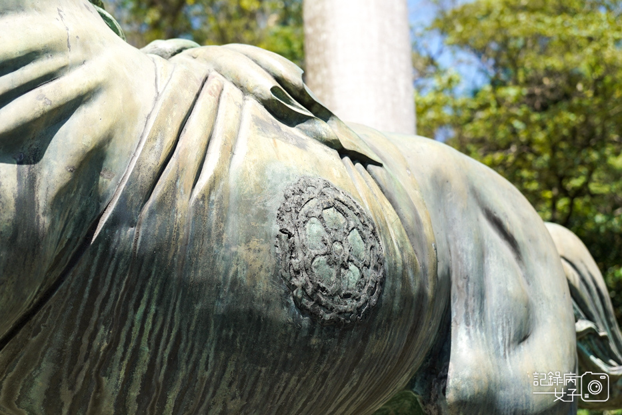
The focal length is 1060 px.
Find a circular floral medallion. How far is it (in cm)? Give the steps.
Pixel: (329, 252)
Edge pixels: (303, 177), (351, 321)
Span in the image = √((351 - 303)² + (321 - 177)²) = 152 px
True span ≈ 22.0 cm
Depth = focal length × true span / span in the image = 1060 × 22.0 / 152 = 153.4 cm
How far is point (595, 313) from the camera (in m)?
2.127
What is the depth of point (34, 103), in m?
1.364
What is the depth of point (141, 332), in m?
1.438
